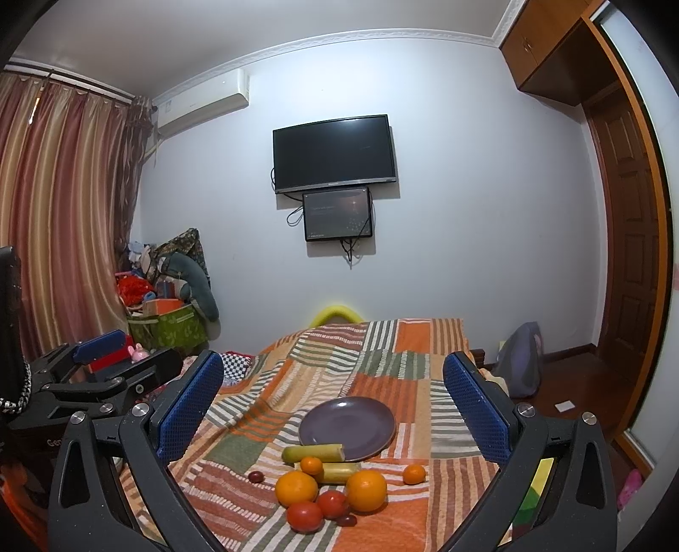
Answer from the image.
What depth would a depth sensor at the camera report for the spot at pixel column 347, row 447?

It's roughly 1.4 feet from the lens.

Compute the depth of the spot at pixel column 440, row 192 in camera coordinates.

Roughly 4.6 feet.

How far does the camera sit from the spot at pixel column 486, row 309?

I'd estimate 4.8 feet.

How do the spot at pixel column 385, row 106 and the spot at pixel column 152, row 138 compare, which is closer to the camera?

The spot at pixel column 385, row 106 is nearer.

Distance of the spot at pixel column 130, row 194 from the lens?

It's roughly 5.3 feet from the lens.

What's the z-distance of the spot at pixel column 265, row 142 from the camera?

I'd estimate 5.1 feet.

